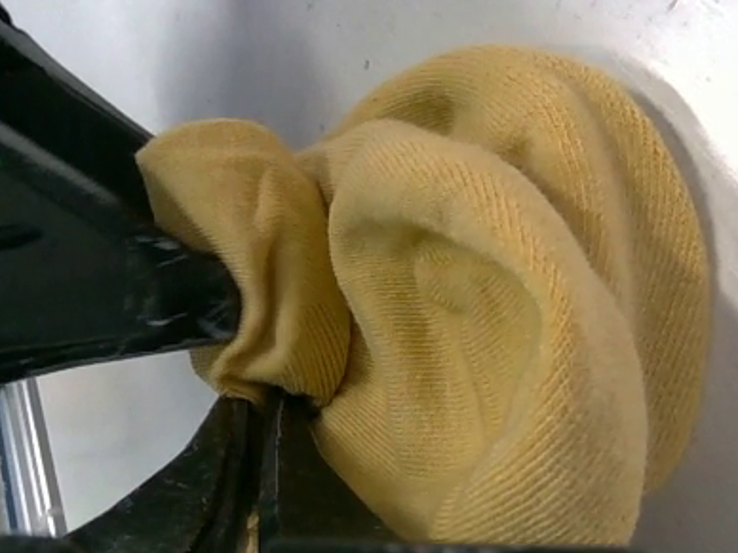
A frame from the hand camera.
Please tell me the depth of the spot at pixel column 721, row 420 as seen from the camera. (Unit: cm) 8.7
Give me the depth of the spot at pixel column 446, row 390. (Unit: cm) 10.6
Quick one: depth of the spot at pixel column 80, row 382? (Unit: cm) 28.7
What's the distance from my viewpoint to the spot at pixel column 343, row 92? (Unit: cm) 14.3
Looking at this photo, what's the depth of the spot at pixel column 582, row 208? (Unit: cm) 8.9
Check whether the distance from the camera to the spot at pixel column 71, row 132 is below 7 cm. no
